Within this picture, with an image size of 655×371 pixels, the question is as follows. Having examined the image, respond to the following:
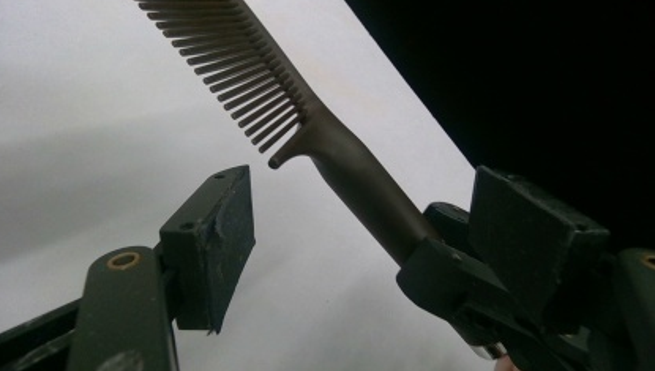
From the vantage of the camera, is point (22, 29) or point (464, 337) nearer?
point (464, 337)

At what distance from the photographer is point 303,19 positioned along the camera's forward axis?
338 mm

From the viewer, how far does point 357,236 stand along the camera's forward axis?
0.244 m

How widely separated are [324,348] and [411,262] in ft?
0.342

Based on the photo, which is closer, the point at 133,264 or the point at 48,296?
the point at 133,264

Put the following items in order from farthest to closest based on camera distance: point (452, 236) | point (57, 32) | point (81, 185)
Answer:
point (57, 32)
point (81, 185)
point (452, 236)

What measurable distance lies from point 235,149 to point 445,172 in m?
0.226

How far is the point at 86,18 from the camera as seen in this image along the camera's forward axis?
0.661ft

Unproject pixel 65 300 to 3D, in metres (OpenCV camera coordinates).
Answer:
(-0.105, 0.046, 0.136)

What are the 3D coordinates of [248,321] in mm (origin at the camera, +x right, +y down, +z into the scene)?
(-40, 69, 173)

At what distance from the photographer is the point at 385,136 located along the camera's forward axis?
322 millimetres

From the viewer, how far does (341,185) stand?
0.360 ft

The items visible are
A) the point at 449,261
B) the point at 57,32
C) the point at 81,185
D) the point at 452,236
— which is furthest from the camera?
the point at 57,32

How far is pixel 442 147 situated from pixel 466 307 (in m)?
0.292

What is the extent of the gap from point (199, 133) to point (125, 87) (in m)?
0.047

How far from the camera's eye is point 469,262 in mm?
109

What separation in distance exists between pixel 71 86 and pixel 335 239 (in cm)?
17.3

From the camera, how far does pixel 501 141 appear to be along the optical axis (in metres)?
0.891

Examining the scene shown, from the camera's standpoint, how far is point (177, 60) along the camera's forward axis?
0.741ft

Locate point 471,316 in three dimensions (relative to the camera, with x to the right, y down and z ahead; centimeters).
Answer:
(4.6, 4.2, 10.9)

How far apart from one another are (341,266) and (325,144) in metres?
0.134

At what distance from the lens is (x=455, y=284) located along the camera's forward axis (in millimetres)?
109

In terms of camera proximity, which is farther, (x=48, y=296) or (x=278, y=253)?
(x=278, y=253)
